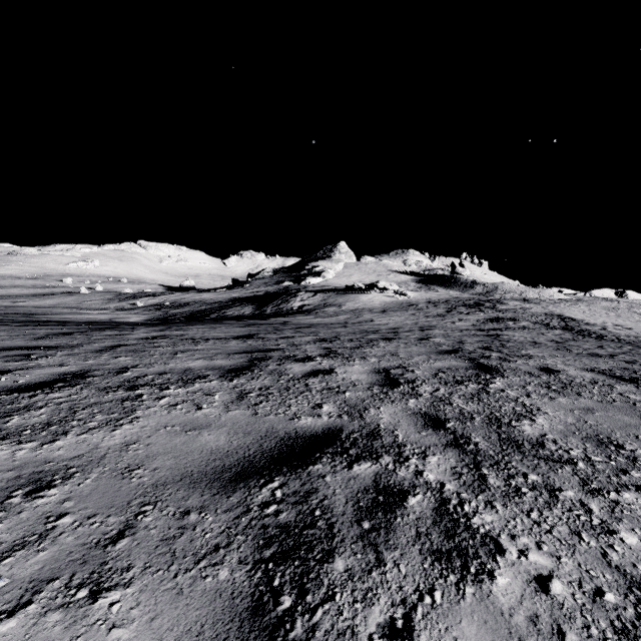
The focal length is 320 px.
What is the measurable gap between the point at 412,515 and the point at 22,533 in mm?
1845

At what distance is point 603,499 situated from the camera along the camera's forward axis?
1.93 metres

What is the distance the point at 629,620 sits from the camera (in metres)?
1.19

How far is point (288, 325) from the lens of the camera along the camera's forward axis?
47.0 feet

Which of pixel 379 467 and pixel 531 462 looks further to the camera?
pixel 531 462

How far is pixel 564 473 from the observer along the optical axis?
2211 millimetres

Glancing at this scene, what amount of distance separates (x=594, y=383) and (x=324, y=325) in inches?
421

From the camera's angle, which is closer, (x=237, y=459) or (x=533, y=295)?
(x=237, y=459)

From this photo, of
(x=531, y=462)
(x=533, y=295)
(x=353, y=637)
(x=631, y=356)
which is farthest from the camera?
(x=533, y=295)

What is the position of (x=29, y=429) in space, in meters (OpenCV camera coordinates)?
(-2.21, 0.83, 2.43)

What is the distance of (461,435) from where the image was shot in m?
2.76

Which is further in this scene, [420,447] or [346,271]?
[346,271]

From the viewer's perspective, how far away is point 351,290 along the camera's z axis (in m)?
35.8

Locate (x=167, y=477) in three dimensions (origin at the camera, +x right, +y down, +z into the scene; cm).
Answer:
(-92, 94, 192)

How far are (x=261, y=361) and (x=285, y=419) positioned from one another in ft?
8.13

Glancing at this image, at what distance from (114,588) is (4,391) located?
3194mm

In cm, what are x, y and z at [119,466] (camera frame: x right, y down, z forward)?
(-126, 91, 201)

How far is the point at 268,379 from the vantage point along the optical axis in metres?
4.20

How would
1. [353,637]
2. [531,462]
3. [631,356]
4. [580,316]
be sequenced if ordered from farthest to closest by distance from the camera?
1. [580,316]
2. [631,356]
3. [531,462]
4. [353,637]

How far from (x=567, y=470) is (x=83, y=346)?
721 centimetres

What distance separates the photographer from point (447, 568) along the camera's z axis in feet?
4.52

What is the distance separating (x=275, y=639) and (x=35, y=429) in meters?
2.46

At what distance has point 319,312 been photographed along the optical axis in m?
26.0
